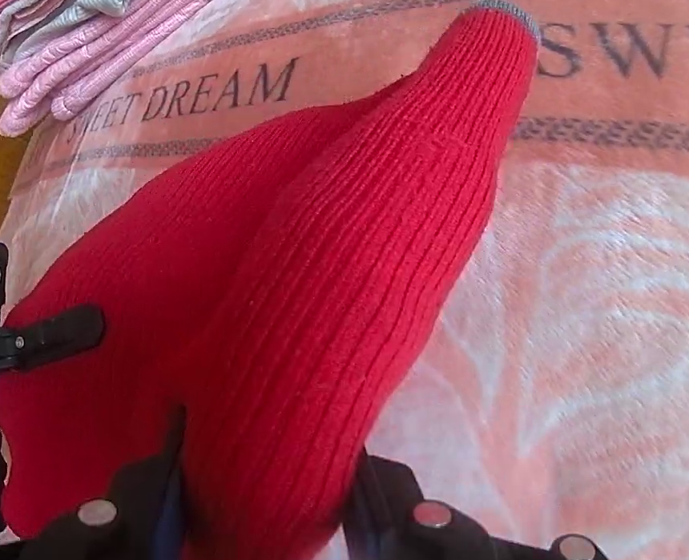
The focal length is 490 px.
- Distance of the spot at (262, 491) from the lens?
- Maybe 10.1 cm.
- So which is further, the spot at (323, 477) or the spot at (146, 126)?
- The spot at (146, 126), it's more distant.
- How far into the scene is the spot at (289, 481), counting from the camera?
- Depth: 10.1 cm.
